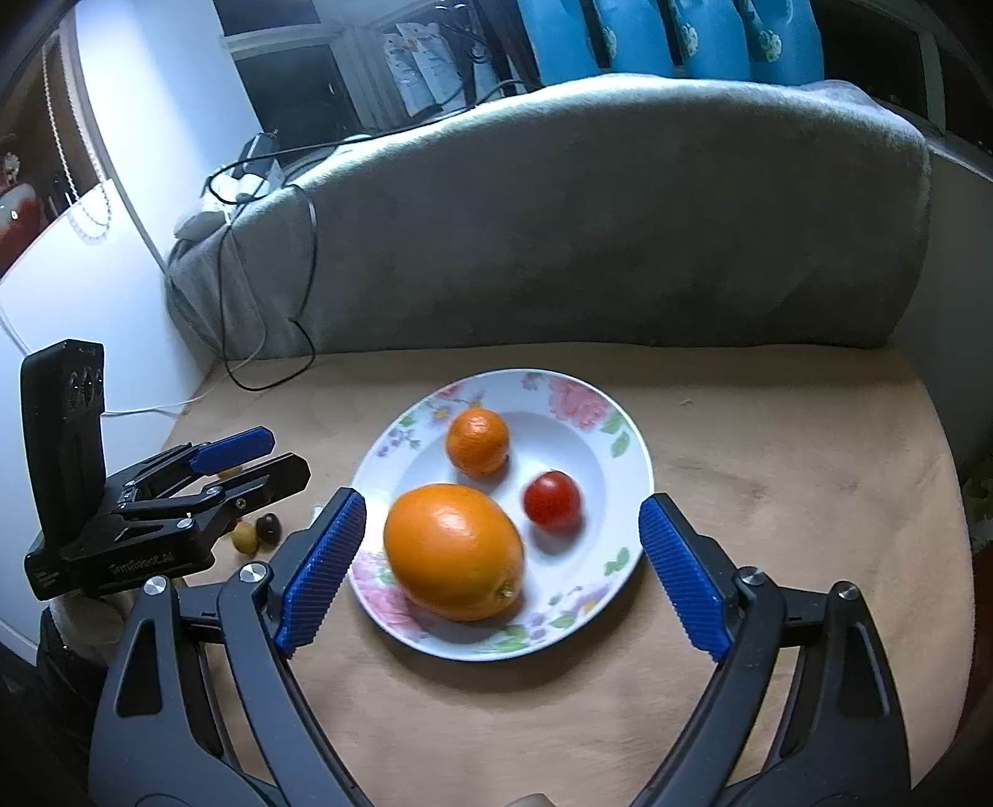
If the left arm grips the large orange @ 453,547 across its width and the right arm grips the red tomato @ 553,503 the same way, which arm's gripper is open wider, right arm or left arm?
Answer: Left arm.
A snug case is made for the red tomato @ 553,503 and another for the large orange @ 453,547. Which case should the gripper reach for to store the red tomato @ 553,503, the bigger box or the smaller box?
Answer: The smaller box.
Hit the tan cloth @ 812,460 from its right side, as seen in the image: would it move toward the picture's middle?
Answer: Yes.
Would the tan cloth @ 812,460 be cut away before the middle if you cropped the photo bit by bit from its right side?
Answer: Yes.
